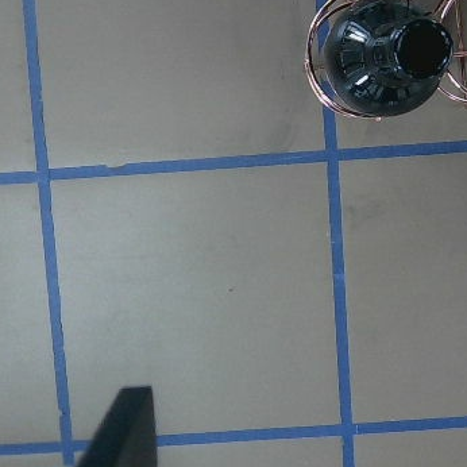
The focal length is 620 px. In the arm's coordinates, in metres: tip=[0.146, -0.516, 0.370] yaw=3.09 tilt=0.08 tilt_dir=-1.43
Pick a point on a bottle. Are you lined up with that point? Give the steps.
Bottle: at (386, 54)
Spot straight below the gripper: (317, 228)
Error right in the image ≈ 0.029 m
Error up in the image ≈ 0.107 m
Image right, in the arm's axes = (cos(yaw), sin(yaw)) = (cos(3.09), sin(3.09)) = (-0.999, 0.052)
Image up, in the arm's axes = (-sin(yaw), cos(yaw)) = (-0.052, -0.999)
Move = error right · image right + error up · image up = 0.029 · (-0.999, 0.052) + 0.107 · (-0.052, -0.999) = (-0.035, -0.105) m
Goal = tip + move = (0.146, -0.516) + (-0.035, -0.105) = (0.111, -0.621) m
Length of the move = √((-0.035)² + (-0.105)²) = 0.111 m
Lined up (within 0.02 m)? 0.111 ≥ 0.02, so no
